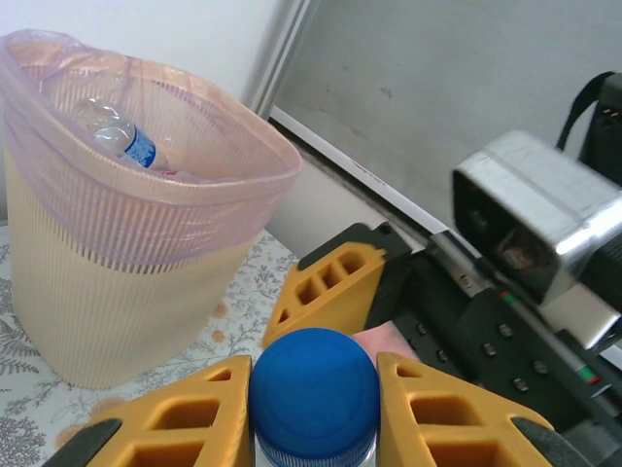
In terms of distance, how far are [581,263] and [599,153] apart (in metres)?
0.078

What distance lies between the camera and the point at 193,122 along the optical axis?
0.509 m

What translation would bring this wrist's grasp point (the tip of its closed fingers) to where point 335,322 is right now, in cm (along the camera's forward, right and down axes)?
(8.2, 1.1, 0.6)

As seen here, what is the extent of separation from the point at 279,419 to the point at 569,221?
3.43 inches

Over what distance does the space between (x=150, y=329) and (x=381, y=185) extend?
55.2cm

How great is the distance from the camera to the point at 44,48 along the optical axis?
14.01 inches

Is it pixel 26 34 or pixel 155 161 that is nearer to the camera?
pixel 26 34

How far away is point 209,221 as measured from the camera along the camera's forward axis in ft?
1.069

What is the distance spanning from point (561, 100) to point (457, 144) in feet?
0.559

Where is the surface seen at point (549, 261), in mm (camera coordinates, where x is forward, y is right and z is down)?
(107, 68, 8)

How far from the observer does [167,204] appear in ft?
0.937

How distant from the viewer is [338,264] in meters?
0.168

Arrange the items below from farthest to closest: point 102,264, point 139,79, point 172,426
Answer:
point 139,79
point 102,264
point 172,426

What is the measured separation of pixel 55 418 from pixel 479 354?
42.7 centimetres

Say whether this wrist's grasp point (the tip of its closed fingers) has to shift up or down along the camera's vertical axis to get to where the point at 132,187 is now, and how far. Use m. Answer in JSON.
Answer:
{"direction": "up", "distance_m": 0.068}

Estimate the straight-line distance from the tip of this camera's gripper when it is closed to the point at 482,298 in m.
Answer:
0.089

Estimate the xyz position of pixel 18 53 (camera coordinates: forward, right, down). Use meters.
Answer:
(0.331, -0.251, -0.158)

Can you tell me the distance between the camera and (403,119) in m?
0.750

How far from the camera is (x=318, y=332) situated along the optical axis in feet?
0.303

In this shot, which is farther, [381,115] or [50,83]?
[381,115]

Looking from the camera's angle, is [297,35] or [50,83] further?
[297,35]

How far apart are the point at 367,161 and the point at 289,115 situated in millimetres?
222

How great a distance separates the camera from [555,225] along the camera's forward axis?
10.0 centimetres

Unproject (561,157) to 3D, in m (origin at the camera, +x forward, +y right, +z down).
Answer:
(0.107, 0.072, -0.022)

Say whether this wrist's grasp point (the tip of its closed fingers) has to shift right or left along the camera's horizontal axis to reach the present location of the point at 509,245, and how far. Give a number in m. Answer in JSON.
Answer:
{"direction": "right", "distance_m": 0.064}

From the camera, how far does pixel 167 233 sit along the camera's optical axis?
307 mm

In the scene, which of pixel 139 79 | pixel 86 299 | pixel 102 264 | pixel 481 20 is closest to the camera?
pixel 102 264
